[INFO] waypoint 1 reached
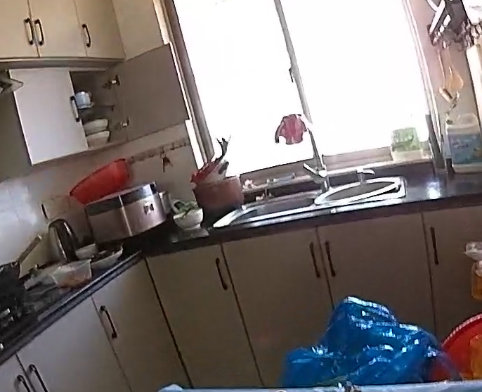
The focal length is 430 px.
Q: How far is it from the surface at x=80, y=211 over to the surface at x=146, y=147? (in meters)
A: About 0.5 m apart.
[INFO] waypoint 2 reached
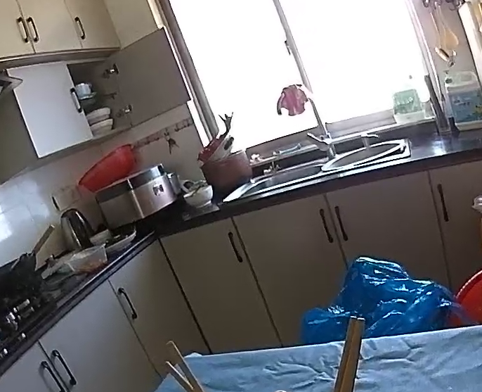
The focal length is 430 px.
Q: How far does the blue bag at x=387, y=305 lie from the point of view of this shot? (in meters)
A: Maybe 0.8 m.
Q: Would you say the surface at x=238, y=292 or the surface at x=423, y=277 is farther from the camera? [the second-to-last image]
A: It's the surface at x=238, y=292.
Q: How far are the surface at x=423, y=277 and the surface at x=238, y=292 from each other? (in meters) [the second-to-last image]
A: It comes to 0.7 m.
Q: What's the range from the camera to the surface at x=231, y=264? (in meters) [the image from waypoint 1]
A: Maybe 1.6 m.
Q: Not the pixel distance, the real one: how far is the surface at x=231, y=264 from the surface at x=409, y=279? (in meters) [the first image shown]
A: It comes to 0.7 m.
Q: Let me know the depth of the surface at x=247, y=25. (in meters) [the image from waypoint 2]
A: That's 2.1 m.
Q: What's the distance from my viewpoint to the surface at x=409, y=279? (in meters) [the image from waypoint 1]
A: Roughly 1.4 m.
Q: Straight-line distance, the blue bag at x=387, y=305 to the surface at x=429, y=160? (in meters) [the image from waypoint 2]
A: Straight line: 0.7 m.
